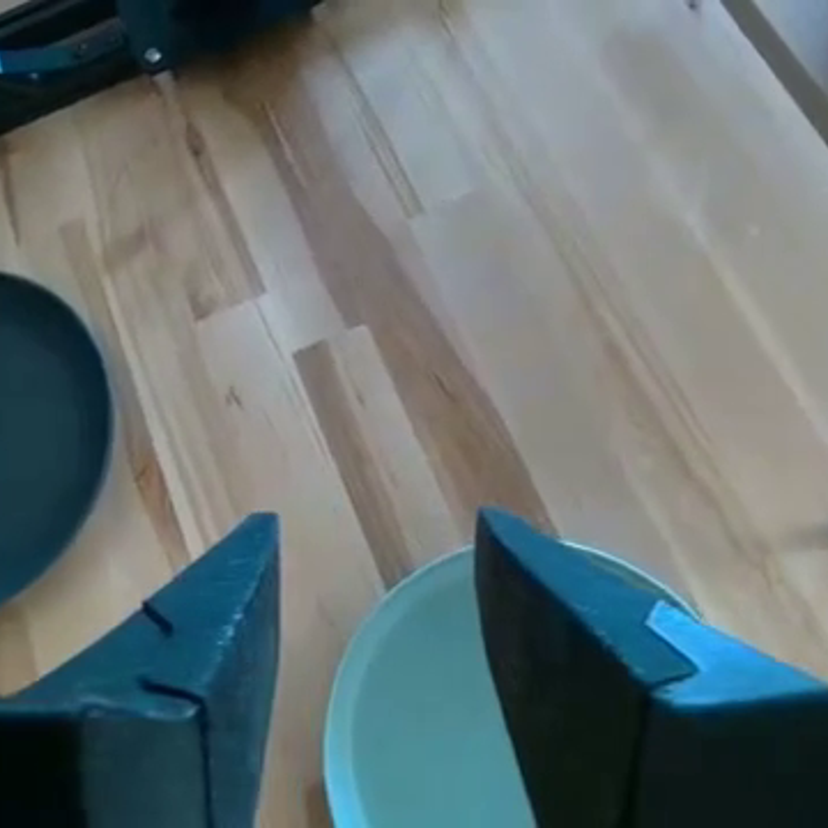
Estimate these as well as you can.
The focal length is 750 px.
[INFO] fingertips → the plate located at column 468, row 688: 272mm
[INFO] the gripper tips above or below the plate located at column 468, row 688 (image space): above
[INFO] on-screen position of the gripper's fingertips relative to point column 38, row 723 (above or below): above
